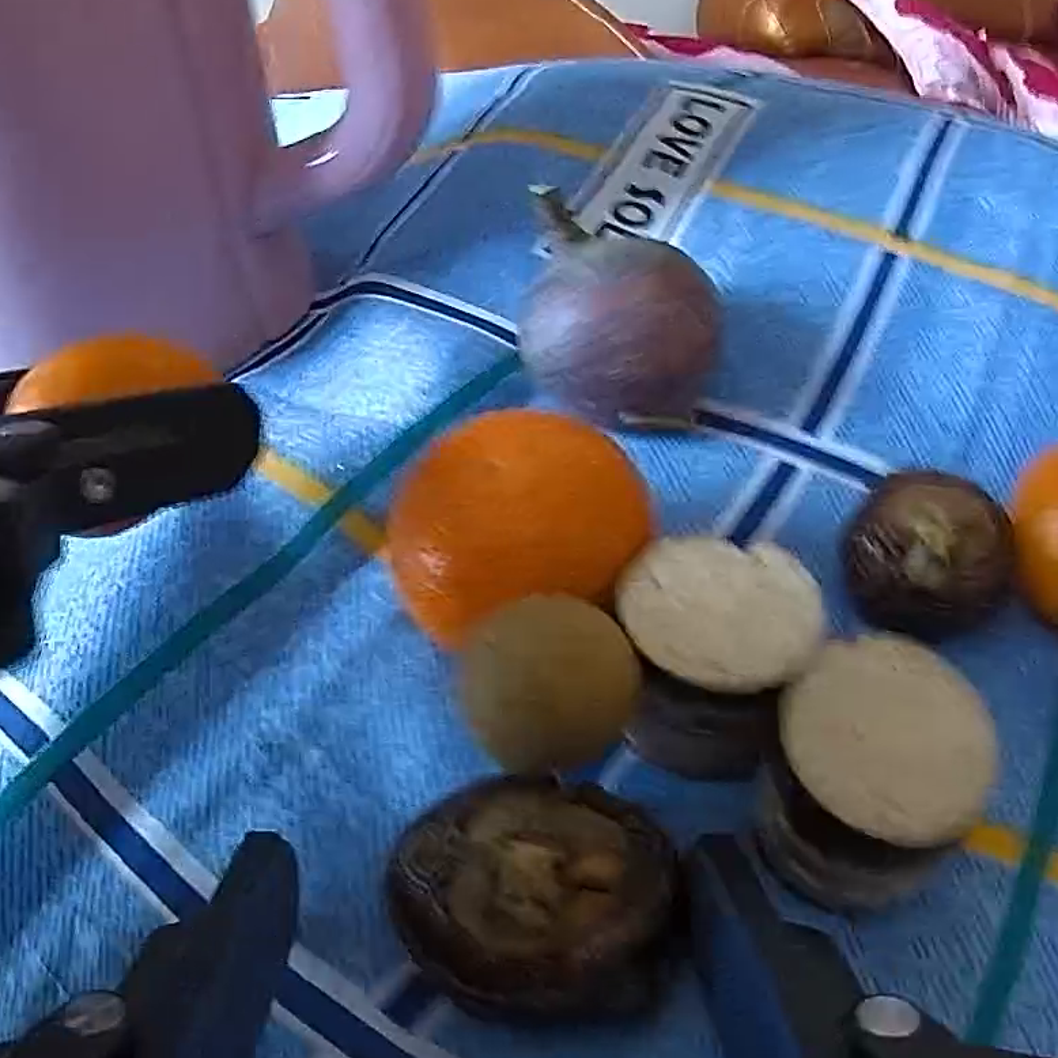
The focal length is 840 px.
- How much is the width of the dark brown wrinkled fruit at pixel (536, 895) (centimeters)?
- 4.1 centimeters
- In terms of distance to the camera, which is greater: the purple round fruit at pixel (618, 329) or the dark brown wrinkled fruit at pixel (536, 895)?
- the purple round fruit
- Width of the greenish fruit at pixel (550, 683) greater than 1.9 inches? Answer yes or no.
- no
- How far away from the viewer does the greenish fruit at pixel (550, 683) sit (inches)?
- 4.4 inches
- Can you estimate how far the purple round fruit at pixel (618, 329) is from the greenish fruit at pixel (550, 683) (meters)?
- 0.094 meters
